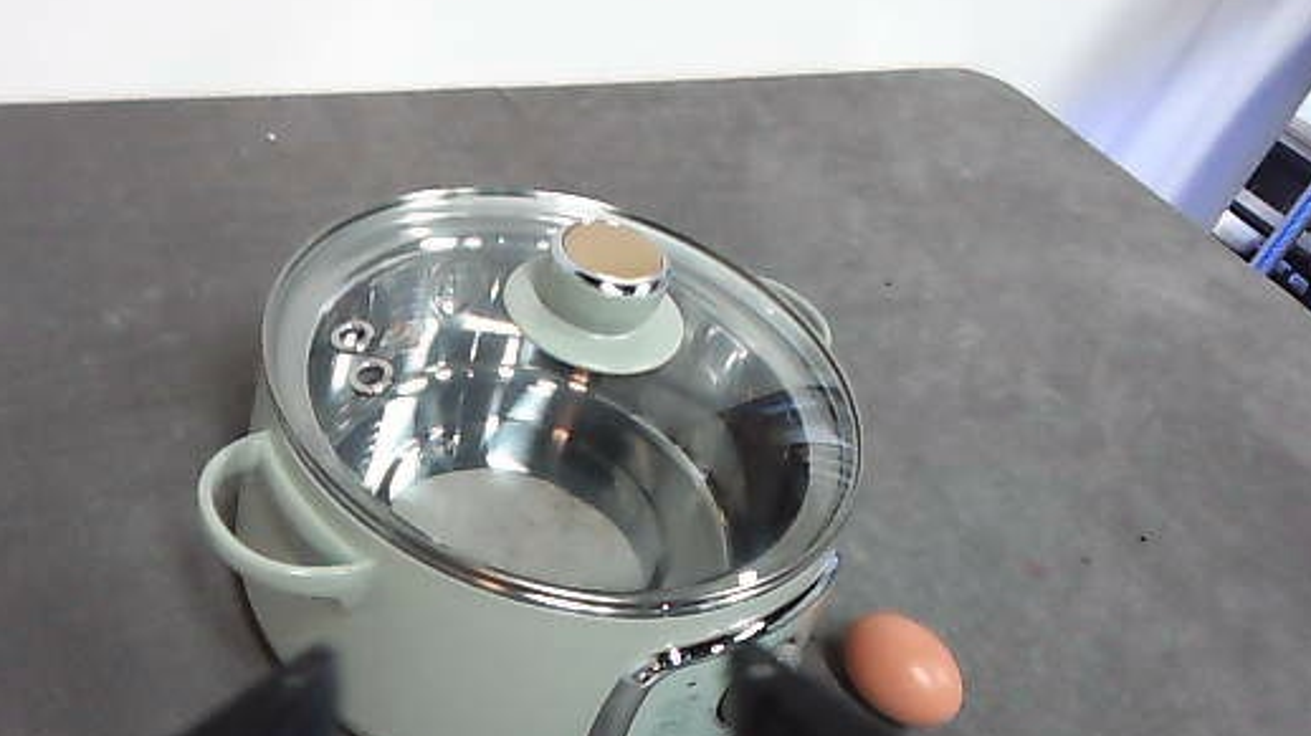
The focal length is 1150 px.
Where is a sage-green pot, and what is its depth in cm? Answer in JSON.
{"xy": [461, 686], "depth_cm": 39.5}
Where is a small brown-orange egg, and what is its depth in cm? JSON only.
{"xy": [904, 671], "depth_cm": 51.4}
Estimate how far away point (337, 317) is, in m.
0.456
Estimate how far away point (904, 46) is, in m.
1.079
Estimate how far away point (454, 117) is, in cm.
84.5
